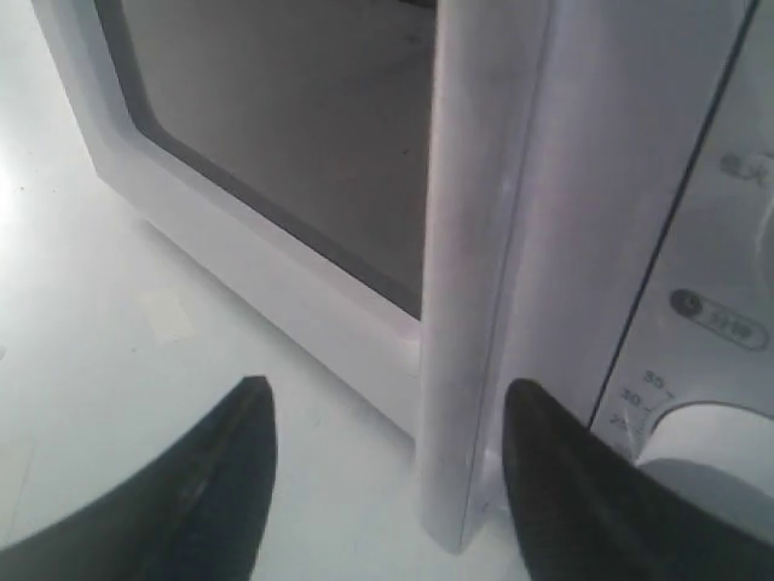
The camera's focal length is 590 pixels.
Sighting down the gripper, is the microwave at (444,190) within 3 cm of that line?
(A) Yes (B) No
B

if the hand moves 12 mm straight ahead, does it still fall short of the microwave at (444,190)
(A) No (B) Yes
B

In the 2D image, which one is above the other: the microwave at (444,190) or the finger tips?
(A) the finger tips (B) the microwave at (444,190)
B

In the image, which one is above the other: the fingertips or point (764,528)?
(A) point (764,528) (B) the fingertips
B

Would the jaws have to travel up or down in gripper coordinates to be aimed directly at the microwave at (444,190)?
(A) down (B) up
B

